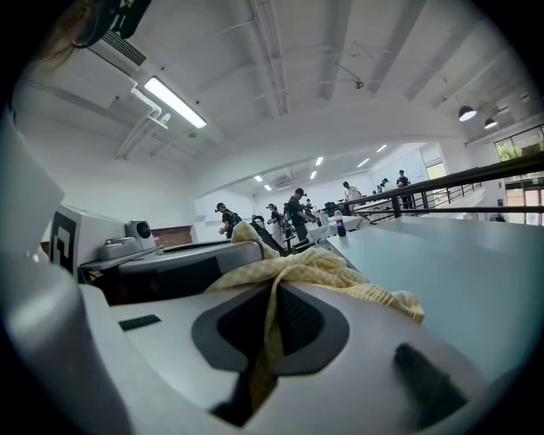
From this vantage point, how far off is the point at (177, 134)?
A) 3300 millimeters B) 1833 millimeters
B
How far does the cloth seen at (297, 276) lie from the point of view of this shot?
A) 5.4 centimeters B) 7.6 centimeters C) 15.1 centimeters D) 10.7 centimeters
D
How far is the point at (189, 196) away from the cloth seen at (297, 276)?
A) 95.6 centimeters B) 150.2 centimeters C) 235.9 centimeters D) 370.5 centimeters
D
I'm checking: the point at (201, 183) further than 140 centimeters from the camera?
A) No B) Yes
B
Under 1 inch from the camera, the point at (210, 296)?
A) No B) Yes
A
